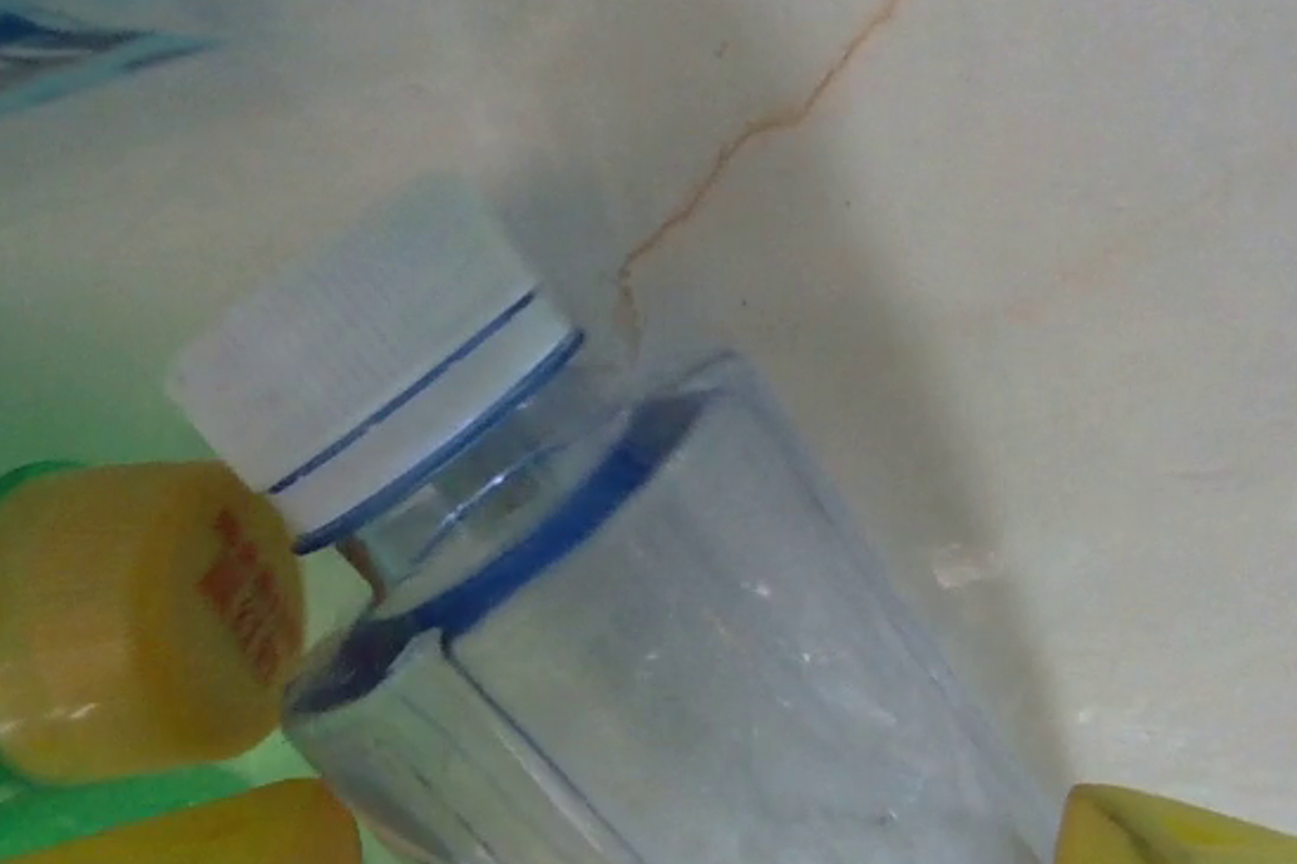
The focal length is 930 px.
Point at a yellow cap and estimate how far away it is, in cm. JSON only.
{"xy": [124, 619], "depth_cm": 7.9}
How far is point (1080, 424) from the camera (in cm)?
11.5
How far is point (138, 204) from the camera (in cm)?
10.6
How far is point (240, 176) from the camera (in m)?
0.105
